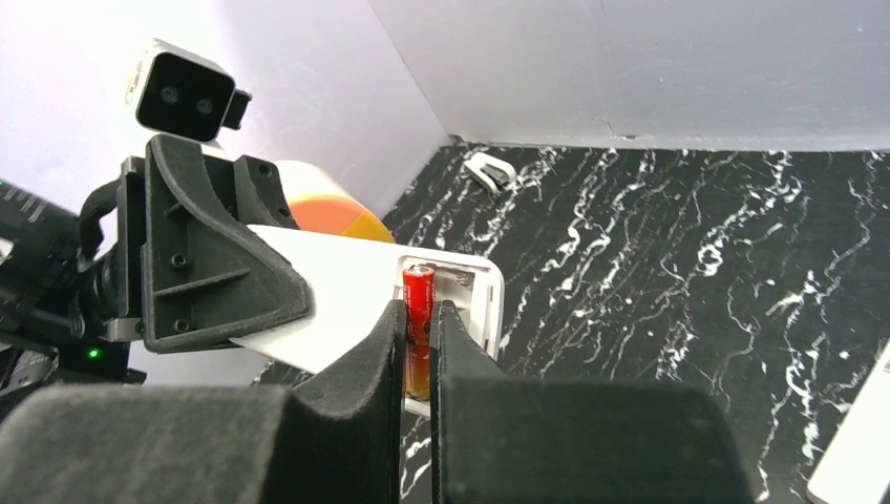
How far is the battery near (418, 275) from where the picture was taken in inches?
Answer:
5 inches
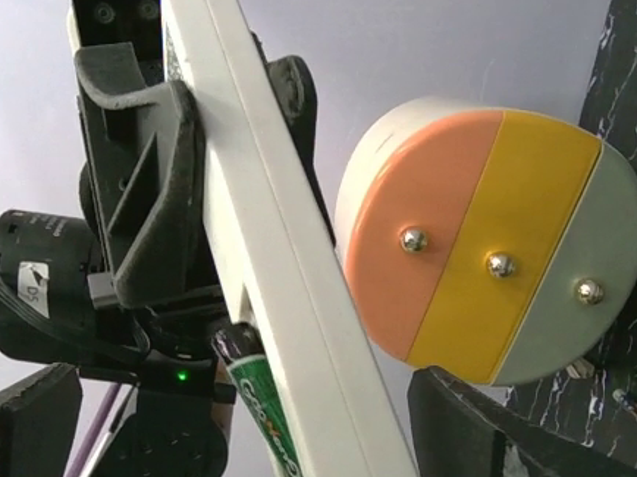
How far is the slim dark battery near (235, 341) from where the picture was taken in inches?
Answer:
5 inches
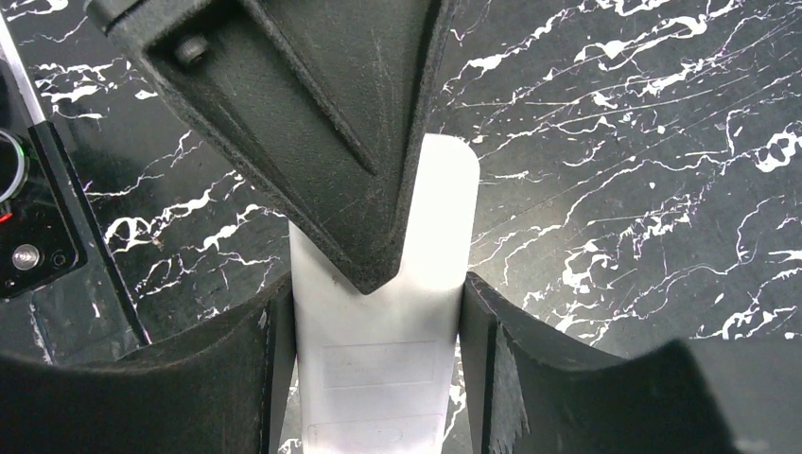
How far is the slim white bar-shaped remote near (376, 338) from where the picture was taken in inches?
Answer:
5 inches
